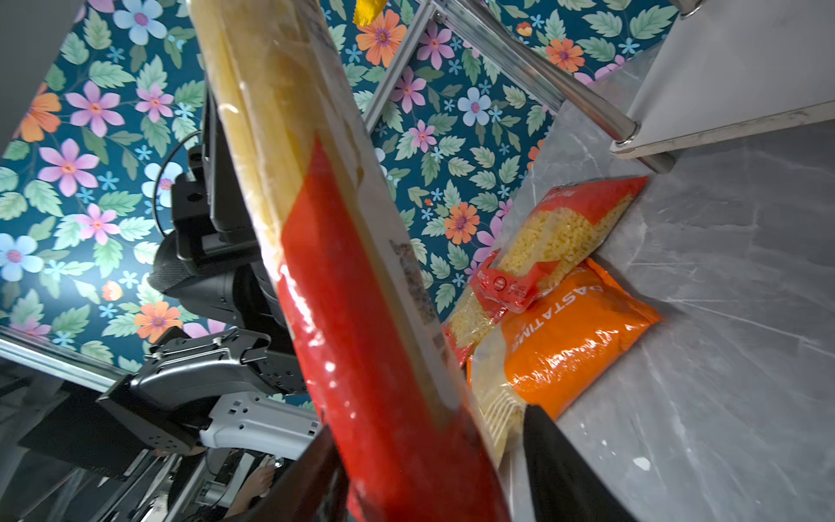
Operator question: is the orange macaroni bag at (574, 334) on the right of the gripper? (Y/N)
Y.
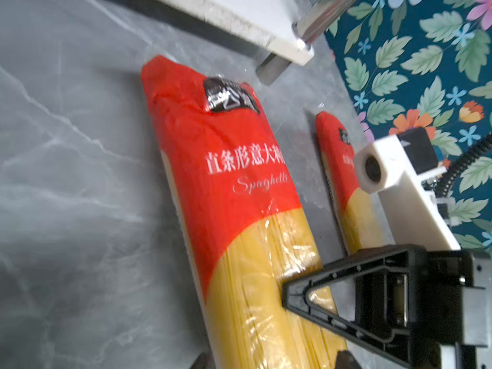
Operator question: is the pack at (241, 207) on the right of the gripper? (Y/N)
N.
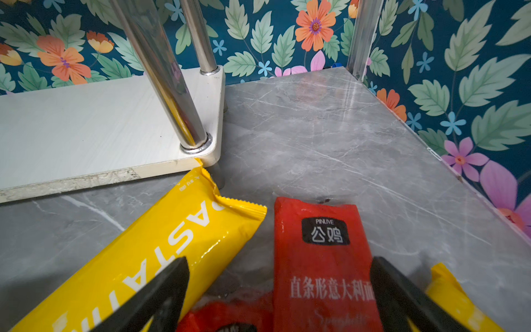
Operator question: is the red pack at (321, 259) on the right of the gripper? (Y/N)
Y.
